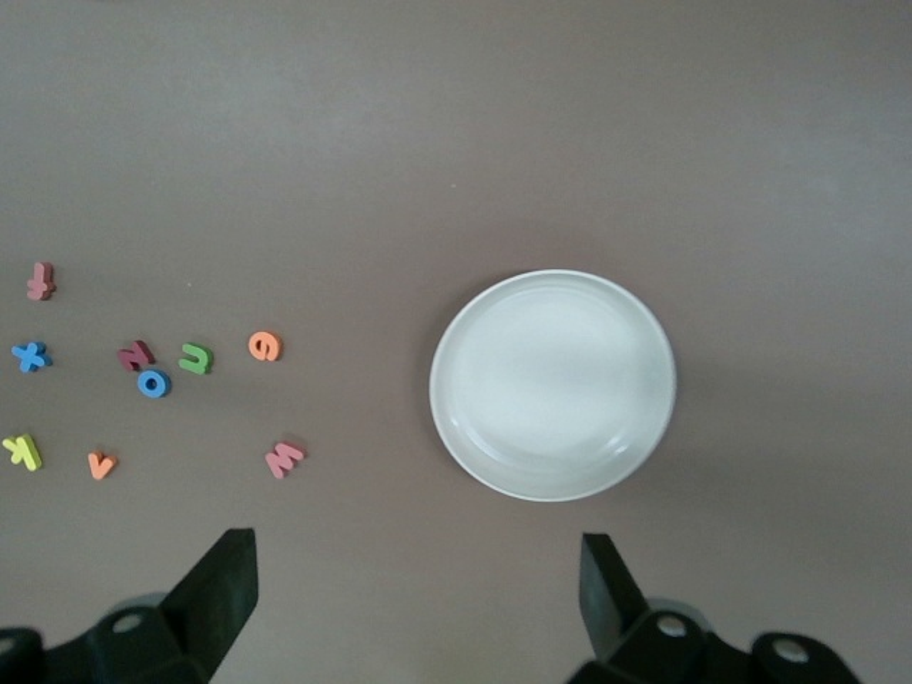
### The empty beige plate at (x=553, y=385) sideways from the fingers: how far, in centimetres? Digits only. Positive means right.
+9.3

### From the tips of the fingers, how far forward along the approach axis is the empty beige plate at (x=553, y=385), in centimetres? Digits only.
30.5

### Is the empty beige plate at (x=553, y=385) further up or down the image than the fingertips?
up

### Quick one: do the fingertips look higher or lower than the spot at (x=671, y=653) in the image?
higher

